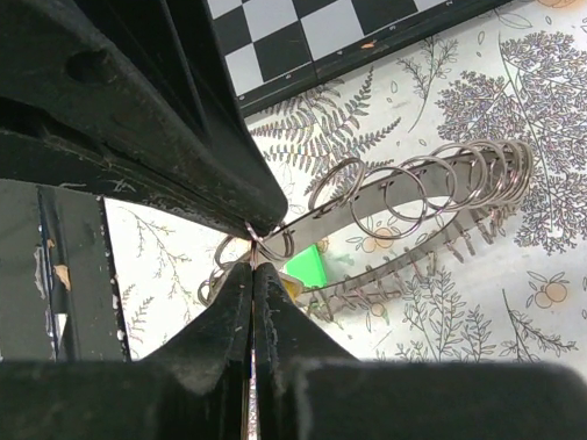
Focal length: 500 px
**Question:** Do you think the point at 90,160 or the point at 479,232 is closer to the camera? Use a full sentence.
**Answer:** Of the point at 90,160 and the point at 479,232, the one in front from the camera's view is the point at 90,160.

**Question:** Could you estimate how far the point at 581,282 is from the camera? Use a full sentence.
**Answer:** From the lens, the point at 581,282 is about 10.6 in away.

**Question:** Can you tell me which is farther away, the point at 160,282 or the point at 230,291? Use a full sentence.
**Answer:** Comparing the point at 230,291 and the point at 160,282, the more distant object is the point at 160,282.

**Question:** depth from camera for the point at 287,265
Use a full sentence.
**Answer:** The camera is separated from the point at 287,265 by 12.6 in.

